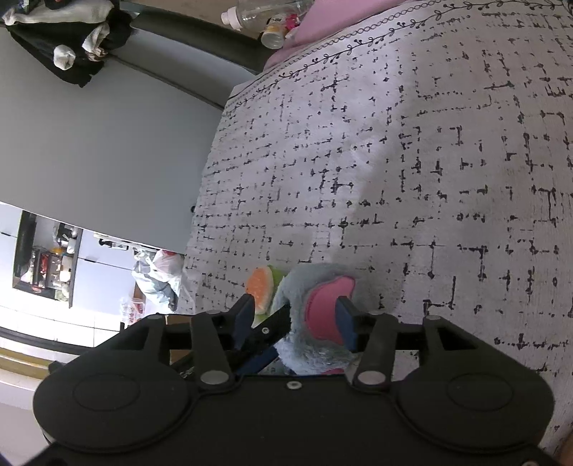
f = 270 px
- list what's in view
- A black gripper, a fuzzy grey and pink item, a small orange and green item, a patterned surface, clear bottles, a plastic bag and some dark clothing or cloth.
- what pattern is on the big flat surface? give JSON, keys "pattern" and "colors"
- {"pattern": "short broken maze-like lines", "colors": ["black", "white"]}
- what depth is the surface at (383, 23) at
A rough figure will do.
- 10 in.
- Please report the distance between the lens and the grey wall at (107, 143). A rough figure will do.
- 42 in.
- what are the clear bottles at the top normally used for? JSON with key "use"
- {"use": "holding liquids"}
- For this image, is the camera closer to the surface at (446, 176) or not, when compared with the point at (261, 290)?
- Yes.
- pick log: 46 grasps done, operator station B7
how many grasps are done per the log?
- 46 grasps
